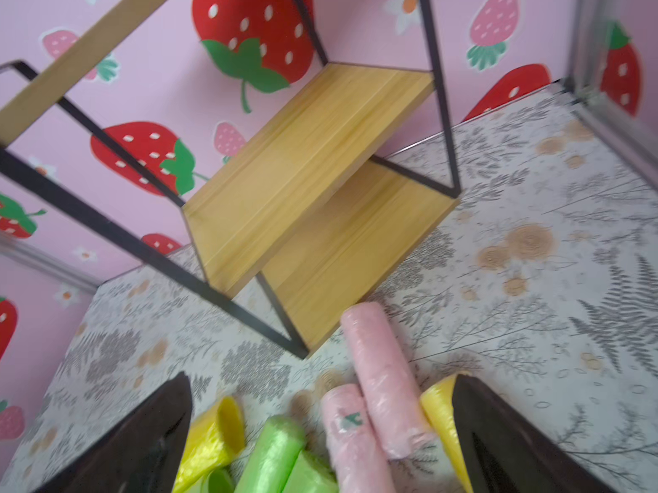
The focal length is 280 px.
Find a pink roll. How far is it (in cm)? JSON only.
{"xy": [387, 381], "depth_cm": 27.3}
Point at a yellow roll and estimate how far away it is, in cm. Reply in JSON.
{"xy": [216, 436], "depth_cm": 33.7}
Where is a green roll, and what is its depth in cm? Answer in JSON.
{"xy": [280, 441], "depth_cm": 30.3}
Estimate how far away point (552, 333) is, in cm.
27.1
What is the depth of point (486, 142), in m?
0.433
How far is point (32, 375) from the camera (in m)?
0.686
